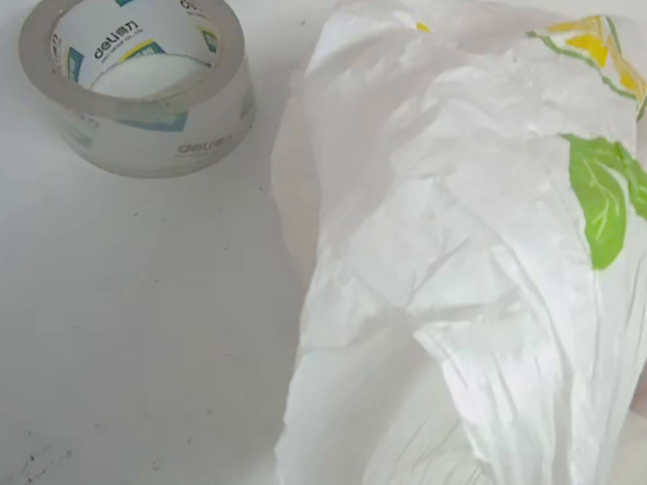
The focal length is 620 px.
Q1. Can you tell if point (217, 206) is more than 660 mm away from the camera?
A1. No

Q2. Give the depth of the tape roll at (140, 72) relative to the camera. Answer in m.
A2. Around 0.440 m

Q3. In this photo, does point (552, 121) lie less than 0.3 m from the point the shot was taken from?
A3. Yes

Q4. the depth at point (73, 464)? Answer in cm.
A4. Around 33.9 cm

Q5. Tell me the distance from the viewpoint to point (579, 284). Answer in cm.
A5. Around 15.2 cm

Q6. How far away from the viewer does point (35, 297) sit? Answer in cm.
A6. Around 37.8 cm

